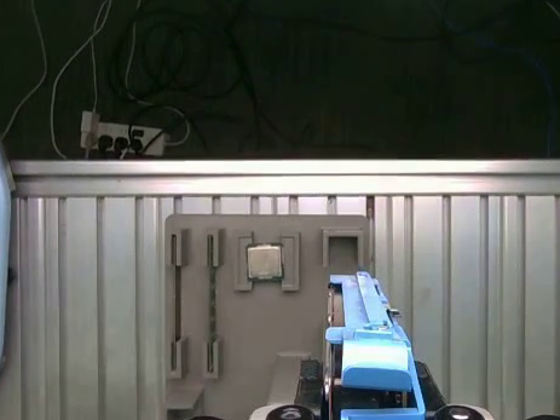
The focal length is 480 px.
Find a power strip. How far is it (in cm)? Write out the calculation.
Pixel: (123, 139)
Endpoints: (81, 129), (166, 143)
Size in pixels = √((166 - 81)² + (143 - 129)²) = 86 px
Actual size ≈ 21.9 cm
Distance = focal length × actual size / size in pixels = 480 × 21.9 / 86 = 122.2 cm
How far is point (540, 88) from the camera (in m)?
1.330
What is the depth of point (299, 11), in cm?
130.2
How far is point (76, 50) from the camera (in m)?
1.291
